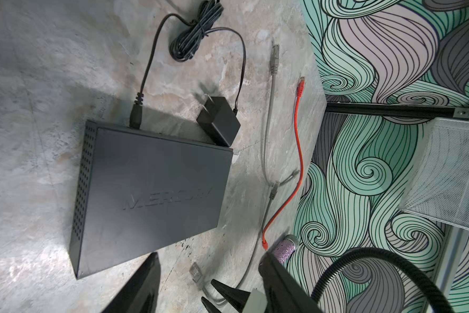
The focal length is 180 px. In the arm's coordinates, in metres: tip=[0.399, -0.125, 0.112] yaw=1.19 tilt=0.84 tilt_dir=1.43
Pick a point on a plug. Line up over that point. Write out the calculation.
Plug: pixel (217, 120)
Spot straight below the gripper: (137, 205)
Offset right in the picture ≈ 0.098 m
Offset up in the picture ≈ 0.056 m
Picture right, in the arm's axes = (cos(yaw), sin(yaw)) = (cos(1.19), sin(1.19)) = (0.372, 0.928)
Picture up, in the arm's axes = (-sin(yaw), cos(yaw)) = (-0.928, 0.372)
Move = offset right × picture right + offset up × picture up = 0.098 × (0.372, 0.928) + 0.056 × (-0.928, 0.372) = (-0.016, 0.112) m
Goal = tip + move = (0.399, -0.125) + (-0.016, 0.112) = (0.383, -0.013) m
Length of the move = √((-0.016)² + 0.112²) = 0.113 m
Lined up before the move (within 0.02 m)? 0.113 ≥ 0.02, so no
